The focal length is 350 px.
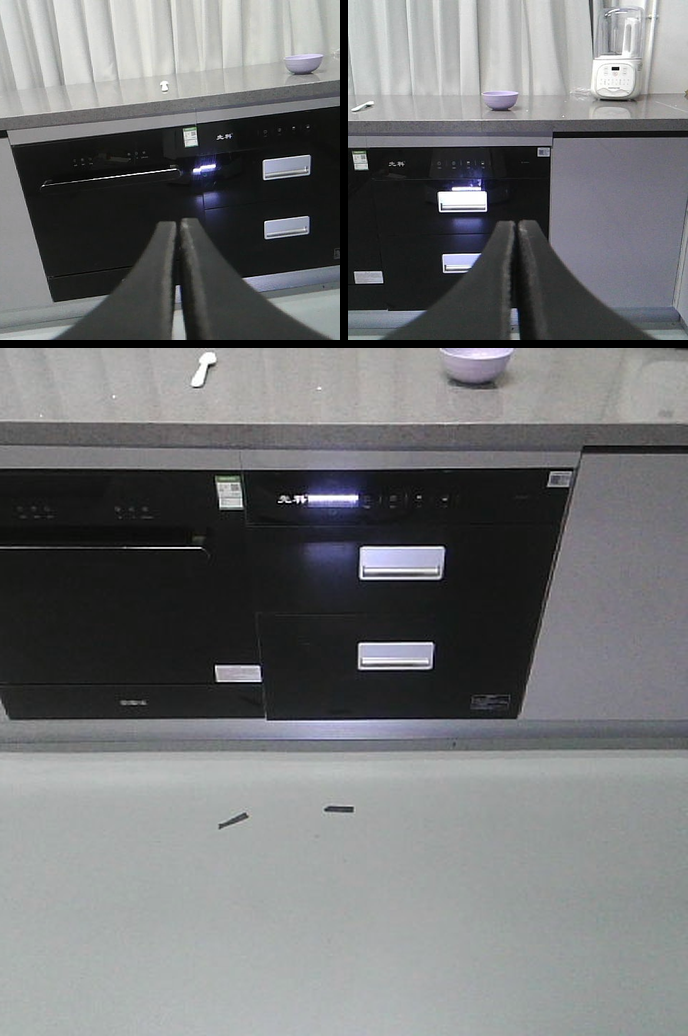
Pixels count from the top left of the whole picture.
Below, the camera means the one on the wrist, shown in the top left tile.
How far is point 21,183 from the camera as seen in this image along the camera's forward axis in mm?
1141

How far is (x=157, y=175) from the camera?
3.728 ft

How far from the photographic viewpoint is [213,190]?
3.952 ft

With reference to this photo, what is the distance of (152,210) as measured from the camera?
1.214 m

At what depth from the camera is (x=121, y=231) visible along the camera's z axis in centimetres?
123.3

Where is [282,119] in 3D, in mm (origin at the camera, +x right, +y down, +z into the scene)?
(362, -163, 1125)

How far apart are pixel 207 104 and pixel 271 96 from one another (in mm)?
201

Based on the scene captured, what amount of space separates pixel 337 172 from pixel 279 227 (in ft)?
0.914

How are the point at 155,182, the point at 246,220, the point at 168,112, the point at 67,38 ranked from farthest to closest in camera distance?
1. the point at 67,38
2. the point at 246,220
3. the point at 155,182
4. the point at 168,112

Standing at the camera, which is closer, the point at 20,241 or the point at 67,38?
the point at 20,241

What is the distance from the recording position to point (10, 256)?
4.042 ft

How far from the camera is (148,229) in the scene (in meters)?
1.238

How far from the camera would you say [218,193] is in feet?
3.973

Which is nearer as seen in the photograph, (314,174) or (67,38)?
(314,174)

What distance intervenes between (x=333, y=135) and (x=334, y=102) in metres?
0.112

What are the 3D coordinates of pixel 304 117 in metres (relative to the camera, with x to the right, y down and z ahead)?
(0.433, -0.170, 1.126)

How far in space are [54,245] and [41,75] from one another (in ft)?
2.866

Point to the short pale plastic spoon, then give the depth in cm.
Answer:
[163, 85], 128.4 cm
